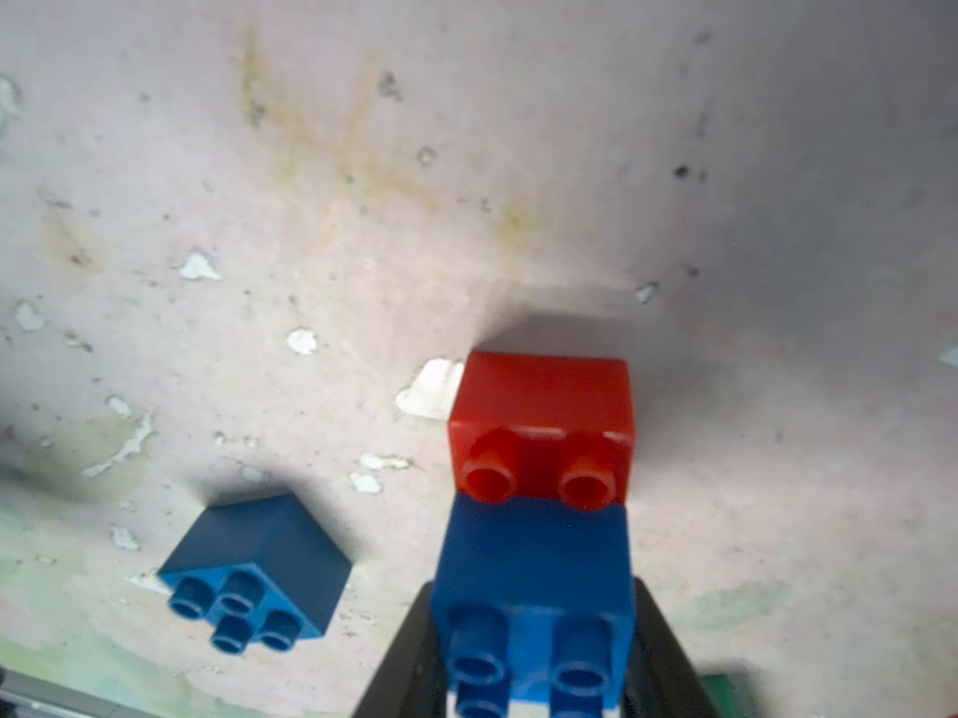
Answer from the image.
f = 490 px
Operator: Tell me the width of the blue lego brick @ (257, 570) in the real world. (in mm)
Robot: 45 millimeters
Operator: What's the distance to the blue lego brick @ (257, 570) from the camera position? (in mm)
Robot: 115 millimeters
